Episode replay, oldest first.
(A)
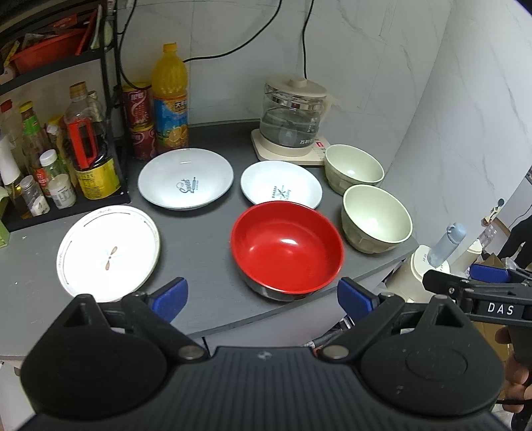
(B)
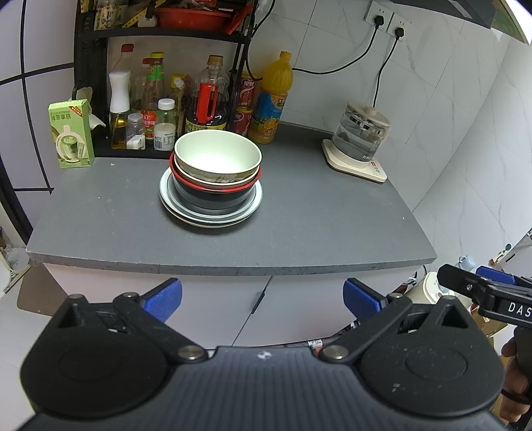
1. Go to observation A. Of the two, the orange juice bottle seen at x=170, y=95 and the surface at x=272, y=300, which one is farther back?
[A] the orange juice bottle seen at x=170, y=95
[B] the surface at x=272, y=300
A
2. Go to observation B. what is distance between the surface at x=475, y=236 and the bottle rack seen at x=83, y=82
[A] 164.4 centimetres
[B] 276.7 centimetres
A
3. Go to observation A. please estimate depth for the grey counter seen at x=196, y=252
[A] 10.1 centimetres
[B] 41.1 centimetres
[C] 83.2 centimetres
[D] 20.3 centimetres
B
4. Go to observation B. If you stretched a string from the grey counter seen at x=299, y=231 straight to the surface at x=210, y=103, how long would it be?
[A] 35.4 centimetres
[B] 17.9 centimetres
A
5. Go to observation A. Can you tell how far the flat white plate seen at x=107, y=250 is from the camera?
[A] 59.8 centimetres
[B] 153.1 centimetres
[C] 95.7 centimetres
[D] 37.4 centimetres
D
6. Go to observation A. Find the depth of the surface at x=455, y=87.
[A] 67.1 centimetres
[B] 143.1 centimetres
A
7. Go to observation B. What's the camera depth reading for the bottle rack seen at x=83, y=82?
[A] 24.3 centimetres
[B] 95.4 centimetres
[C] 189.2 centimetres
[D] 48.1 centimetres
D
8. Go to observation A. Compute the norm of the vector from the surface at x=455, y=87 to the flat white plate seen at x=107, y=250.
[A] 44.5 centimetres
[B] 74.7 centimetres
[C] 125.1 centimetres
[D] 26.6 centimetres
C
